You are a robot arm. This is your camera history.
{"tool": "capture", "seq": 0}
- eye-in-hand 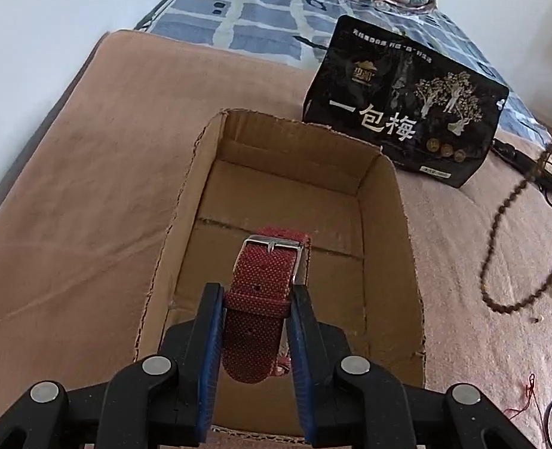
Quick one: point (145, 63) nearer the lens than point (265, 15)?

Yes

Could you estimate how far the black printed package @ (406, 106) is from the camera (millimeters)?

392

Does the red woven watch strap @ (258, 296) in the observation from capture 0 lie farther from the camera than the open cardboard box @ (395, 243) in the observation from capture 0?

No

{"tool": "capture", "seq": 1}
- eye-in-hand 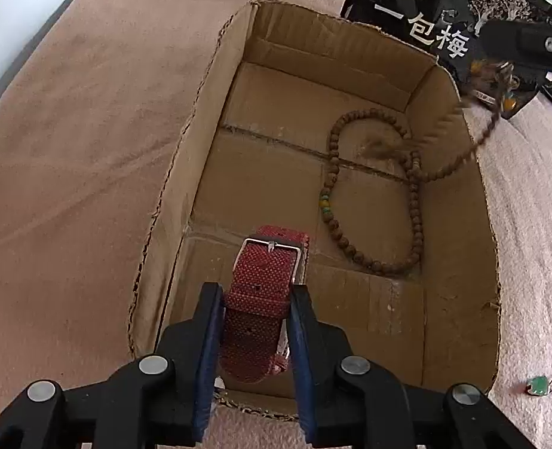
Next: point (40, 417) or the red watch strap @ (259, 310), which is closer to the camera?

point (40, 417)

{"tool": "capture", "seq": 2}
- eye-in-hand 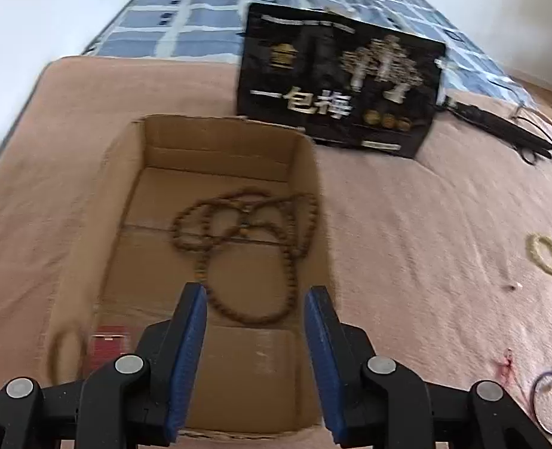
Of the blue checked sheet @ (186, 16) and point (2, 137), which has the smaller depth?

point (2, 137)

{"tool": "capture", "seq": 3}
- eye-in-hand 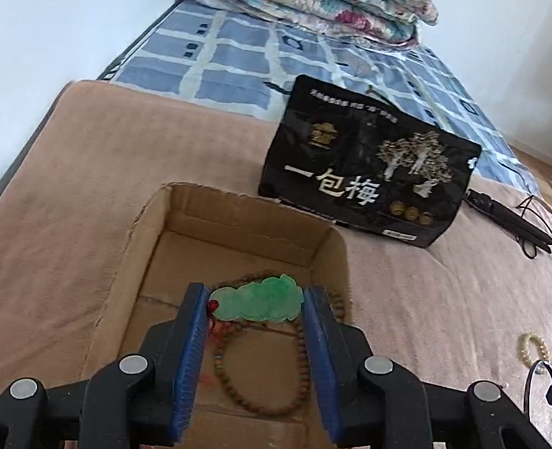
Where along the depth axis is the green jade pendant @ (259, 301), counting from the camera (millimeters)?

118

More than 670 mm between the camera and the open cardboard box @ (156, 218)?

No

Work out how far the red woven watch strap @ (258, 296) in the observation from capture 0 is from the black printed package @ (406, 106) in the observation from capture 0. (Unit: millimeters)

356

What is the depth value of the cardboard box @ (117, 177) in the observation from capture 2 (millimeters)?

296

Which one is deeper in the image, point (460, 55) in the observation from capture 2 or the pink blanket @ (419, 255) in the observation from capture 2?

point (460, 55) in the observation from capture 2

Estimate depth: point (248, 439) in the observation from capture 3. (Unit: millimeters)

241

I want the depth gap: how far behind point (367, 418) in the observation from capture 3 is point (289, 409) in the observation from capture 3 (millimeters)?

199

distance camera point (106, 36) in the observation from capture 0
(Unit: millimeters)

430

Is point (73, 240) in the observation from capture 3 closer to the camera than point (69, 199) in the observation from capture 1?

No

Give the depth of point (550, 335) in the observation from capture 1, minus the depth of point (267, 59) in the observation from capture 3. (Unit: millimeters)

-497

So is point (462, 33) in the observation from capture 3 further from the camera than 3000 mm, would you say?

No

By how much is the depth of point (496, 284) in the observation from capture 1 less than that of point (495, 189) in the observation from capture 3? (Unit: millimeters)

455

